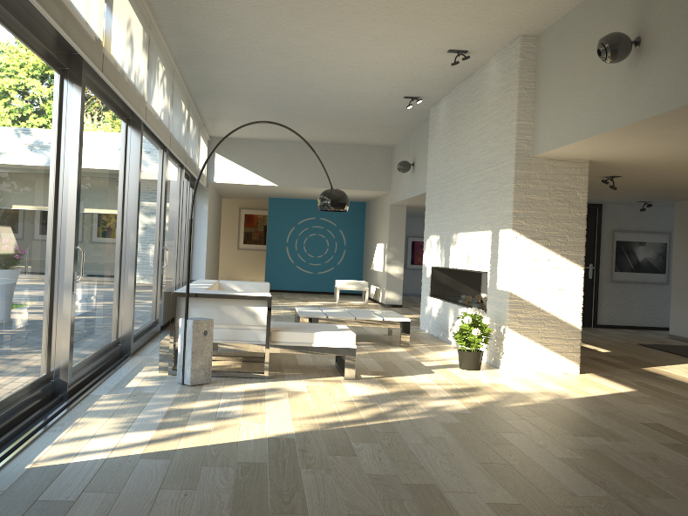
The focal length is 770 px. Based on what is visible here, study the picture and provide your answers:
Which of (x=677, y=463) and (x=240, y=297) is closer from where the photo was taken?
(x=677, y=463)

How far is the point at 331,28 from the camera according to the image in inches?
277

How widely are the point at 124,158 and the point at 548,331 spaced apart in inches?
161

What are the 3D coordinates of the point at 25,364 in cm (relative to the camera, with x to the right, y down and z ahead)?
(-184, 62, 440)

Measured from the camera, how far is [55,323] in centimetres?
487

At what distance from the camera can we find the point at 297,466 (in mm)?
3626

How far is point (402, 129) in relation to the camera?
41.4 feet

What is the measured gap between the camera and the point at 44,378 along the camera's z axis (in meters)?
4.79

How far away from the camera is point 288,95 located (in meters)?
10.2

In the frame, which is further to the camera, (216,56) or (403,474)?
(216,56)

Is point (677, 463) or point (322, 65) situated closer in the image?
point (677, 463)

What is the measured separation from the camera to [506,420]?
194 inches

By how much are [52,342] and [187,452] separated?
1.62m

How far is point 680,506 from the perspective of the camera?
337 centimetres

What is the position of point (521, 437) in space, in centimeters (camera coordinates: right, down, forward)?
(101, 103, 448)

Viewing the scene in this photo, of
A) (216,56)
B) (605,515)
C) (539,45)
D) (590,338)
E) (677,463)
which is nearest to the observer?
(605,515)

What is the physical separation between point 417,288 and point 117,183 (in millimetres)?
13575

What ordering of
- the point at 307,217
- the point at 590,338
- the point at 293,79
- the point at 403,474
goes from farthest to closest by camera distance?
the point at 307,217, the point at 590,338, the point at 293,79, the point at 403,474

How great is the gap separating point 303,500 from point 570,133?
4.14 metres

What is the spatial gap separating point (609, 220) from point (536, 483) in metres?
9.53

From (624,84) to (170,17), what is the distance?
12.9 ft

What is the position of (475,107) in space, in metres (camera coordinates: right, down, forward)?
(1.42, -1.63, 8.43)

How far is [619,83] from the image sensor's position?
540cm
